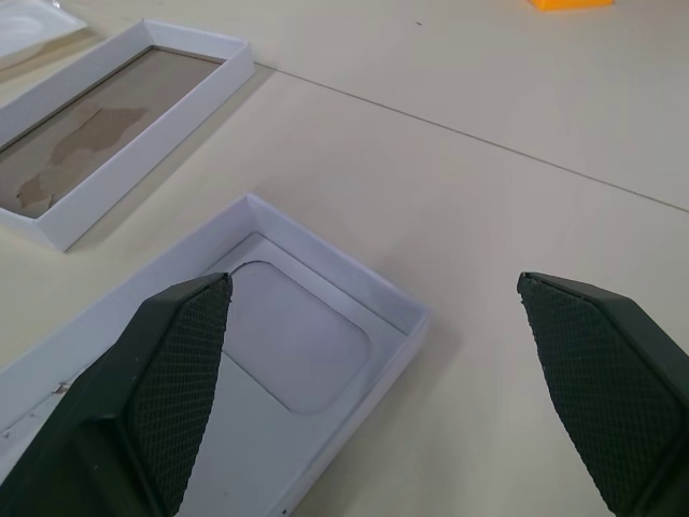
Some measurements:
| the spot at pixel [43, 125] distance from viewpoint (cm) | 27 |
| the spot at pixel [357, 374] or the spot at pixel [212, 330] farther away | spot at pixel [357, 374] |
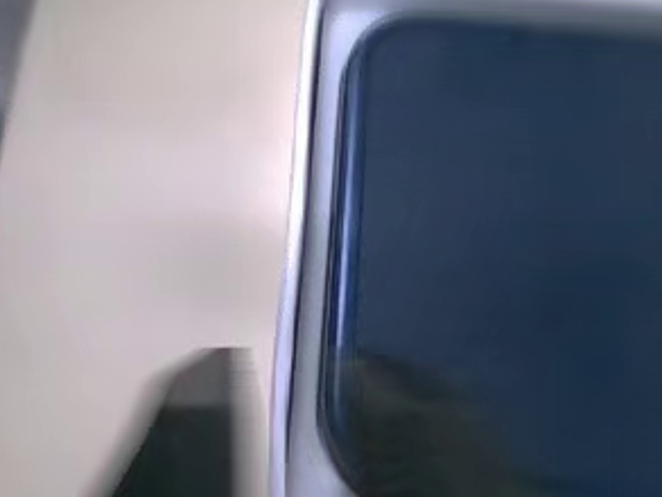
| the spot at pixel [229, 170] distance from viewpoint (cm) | 16 |
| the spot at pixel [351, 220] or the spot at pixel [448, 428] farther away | spot at pixel [351, 220] |
